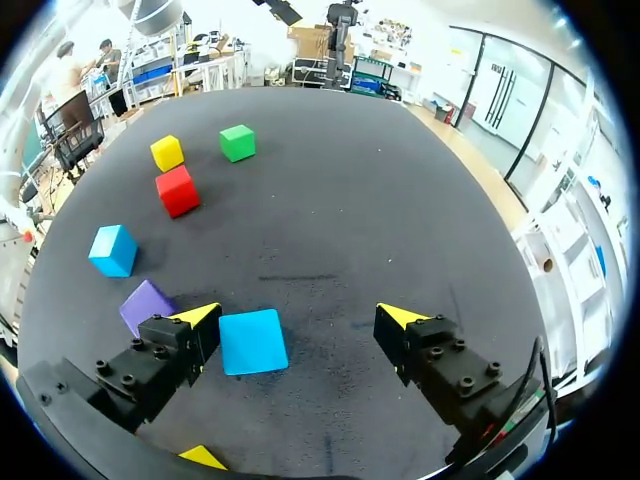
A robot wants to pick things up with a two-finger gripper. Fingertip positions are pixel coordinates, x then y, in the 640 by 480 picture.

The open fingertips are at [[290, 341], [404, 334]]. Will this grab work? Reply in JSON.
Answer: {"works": false, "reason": "finger_hits_object"}

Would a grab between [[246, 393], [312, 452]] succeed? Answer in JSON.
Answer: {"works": false, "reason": "misses"}

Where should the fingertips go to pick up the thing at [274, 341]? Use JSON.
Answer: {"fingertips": [[212, 352], [303, 339]]}

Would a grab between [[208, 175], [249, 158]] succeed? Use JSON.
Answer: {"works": false, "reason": "misses"}

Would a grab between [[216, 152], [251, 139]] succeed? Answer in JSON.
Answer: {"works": true}

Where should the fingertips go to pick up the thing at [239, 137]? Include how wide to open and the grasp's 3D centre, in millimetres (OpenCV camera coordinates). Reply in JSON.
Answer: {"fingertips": [[217, 156], [257, 141]], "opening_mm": 53, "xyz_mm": [-79, -98, 222]}

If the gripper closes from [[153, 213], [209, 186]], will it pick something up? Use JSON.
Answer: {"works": true}

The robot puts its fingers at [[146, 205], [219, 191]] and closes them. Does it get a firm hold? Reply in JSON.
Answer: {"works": true}

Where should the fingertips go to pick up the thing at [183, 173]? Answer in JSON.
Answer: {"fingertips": [[155, 209], [205, 185]]}

